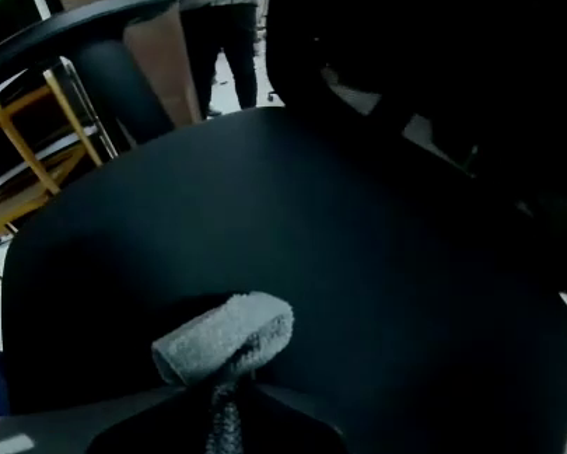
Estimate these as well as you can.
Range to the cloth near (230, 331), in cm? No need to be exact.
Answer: 9 cm
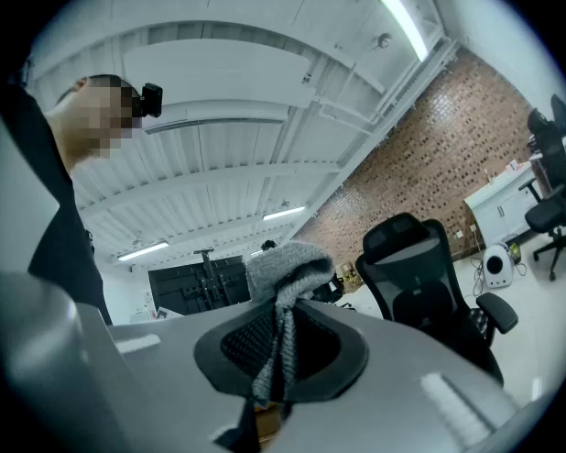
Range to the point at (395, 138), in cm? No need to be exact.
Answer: 173 cm
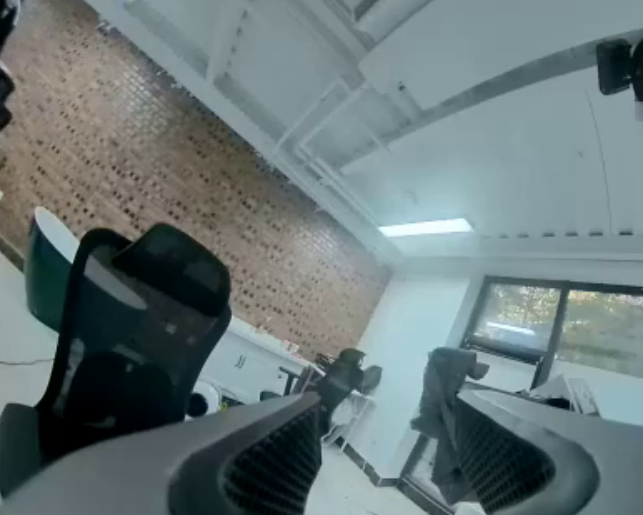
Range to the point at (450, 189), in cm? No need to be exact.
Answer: 214 cm
